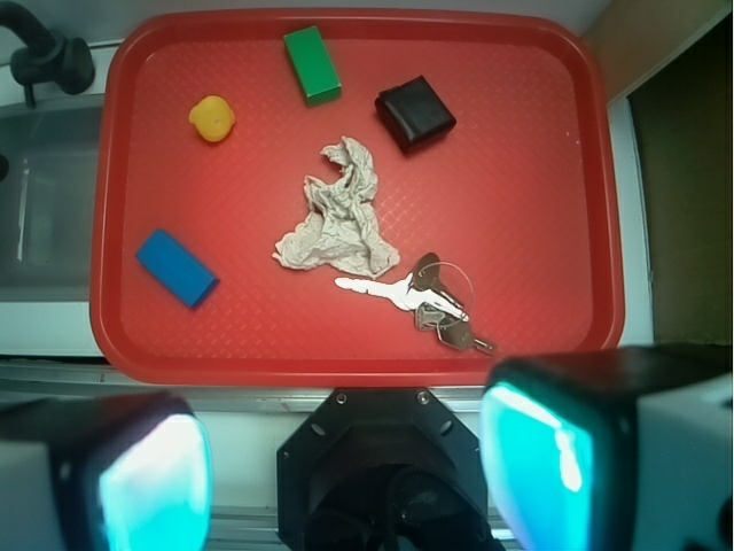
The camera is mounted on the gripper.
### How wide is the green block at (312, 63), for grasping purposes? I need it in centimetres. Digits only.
3.1

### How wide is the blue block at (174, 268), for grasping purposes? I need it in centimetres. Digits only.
3.0

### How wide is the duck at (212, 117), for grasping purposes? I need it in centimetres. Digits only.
3.1

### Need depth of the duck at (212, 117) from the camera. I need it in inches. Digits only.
10.9

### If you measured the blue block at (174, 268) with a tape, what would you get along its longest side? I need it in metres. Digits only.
0.061

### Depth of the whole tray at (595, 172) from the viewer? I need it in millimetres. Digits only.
292

